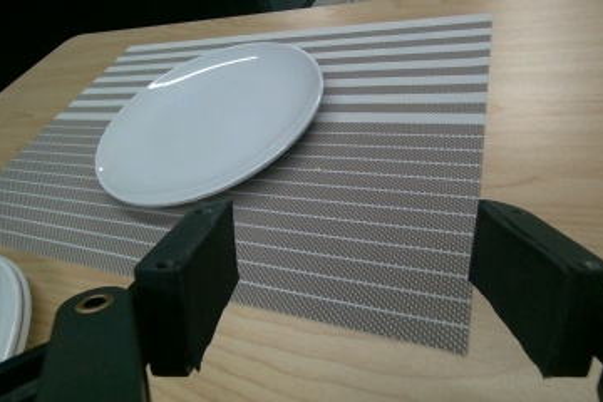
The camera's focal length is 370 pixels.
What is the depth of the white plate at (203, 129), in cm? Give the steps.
Real size: about 19.5 cm
Edges: (100, 178), (318, 69)
Size in pixels = sqrt((318 - 100)^2 + (178 - 69)^2) = 244 px
Depth = focal length * real size / size in pixels = 370 * 19.5 / 244 = 29.6 cm
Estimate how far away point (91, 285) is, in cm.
24.2
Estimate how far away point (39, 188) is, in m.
0.33
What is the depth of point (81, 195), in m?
0.31
